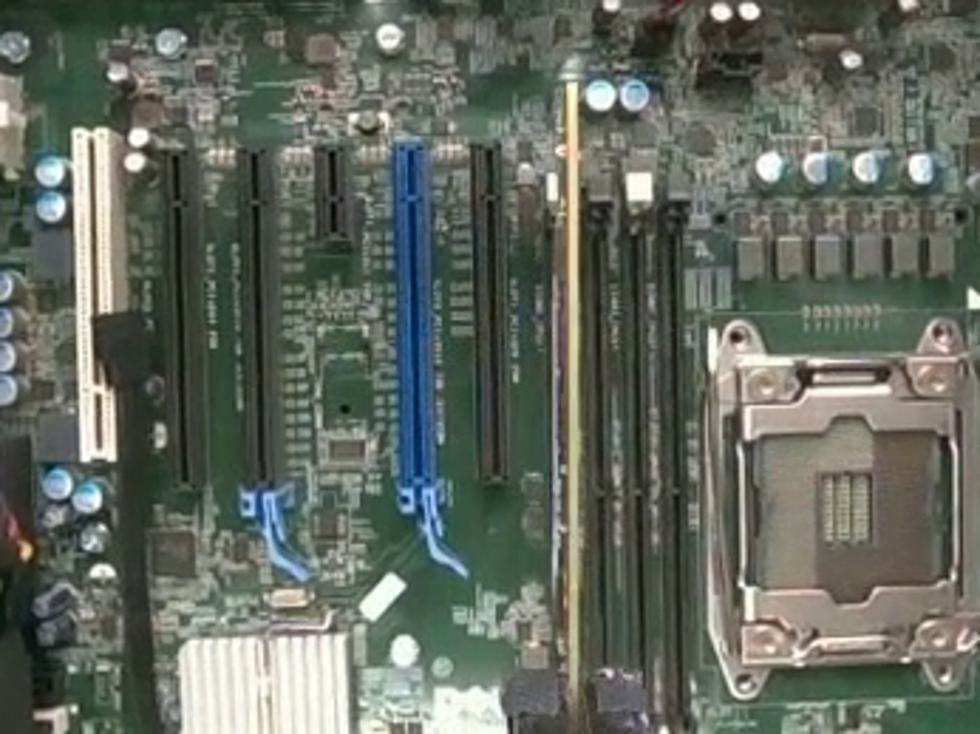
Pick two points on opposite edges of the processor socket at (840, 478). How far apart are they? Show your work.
True span ~ 8.3 cm
Endpoints: (836, 357), (847, 663)
Apparent span = sqrt((847 - 836)**2 + (663 - 357)**2) = 306 px
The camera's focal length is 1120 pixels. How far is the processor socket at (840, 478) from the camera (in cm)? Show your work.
Distance from the camera = focal length * true span / apparent span = 1120 * 8.3 / 306 = 30.4 cm
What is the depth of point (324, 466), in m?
0.301
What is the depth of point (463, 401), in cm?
30.2
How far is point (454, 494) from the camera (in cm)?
30.2
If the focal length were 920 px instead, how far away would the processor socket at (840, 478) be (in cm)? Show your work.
Distance from the camera = focal length * true span / apparent span = 920 * 8.3 / 306 = 25.0 cm
